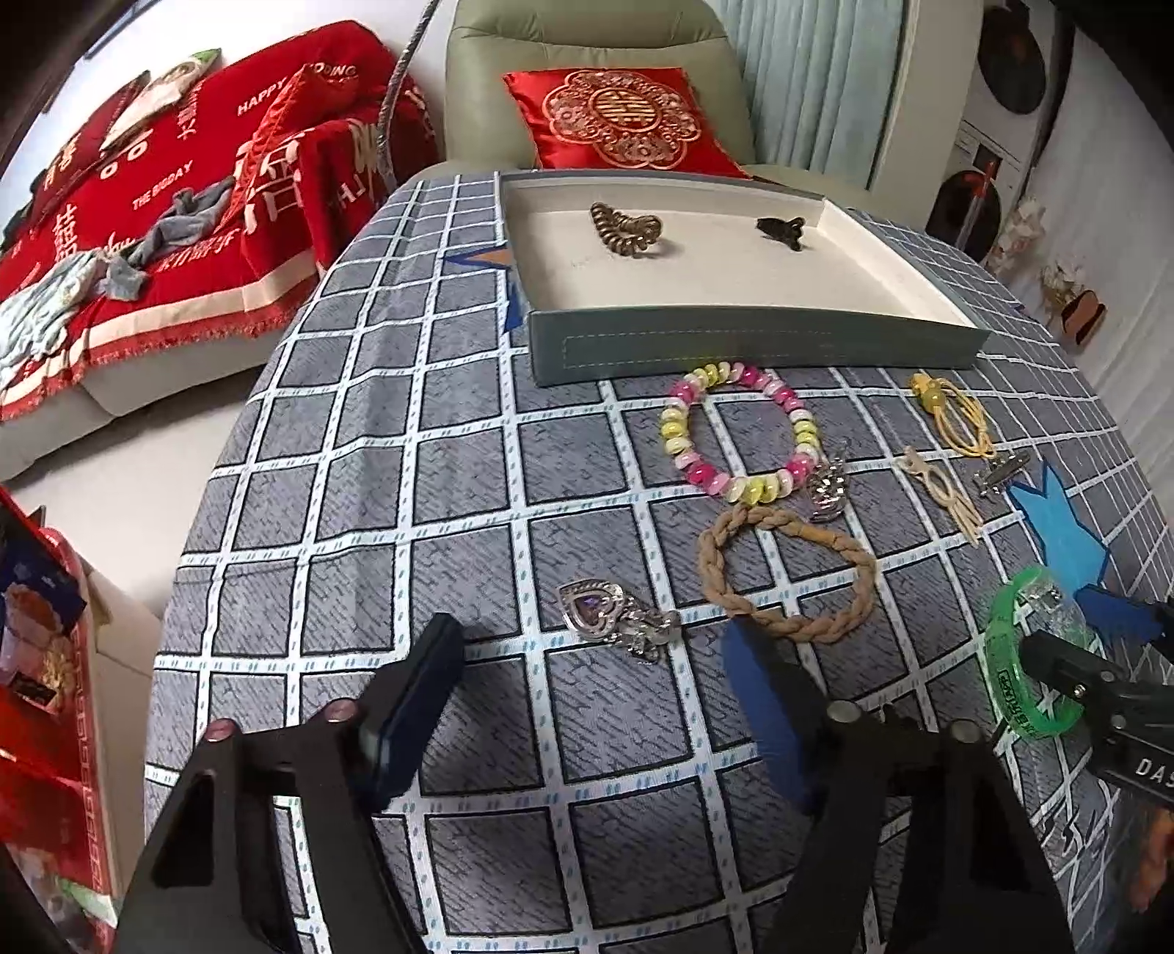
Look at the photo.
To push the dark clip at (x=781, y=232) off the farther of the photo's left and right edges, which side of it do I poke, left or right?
right
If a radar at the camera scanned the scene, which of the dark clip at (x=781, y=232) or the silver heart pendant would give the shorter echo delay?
the silver heart pendant
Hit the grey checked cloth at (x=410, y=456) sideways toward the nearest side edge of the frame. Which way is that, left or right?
left
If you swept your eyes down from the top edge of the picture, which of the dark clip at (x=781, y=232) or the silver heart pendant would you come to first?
the dark clip
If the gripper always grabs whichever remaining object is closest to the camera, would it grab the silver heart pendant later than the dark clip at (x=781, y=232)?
no
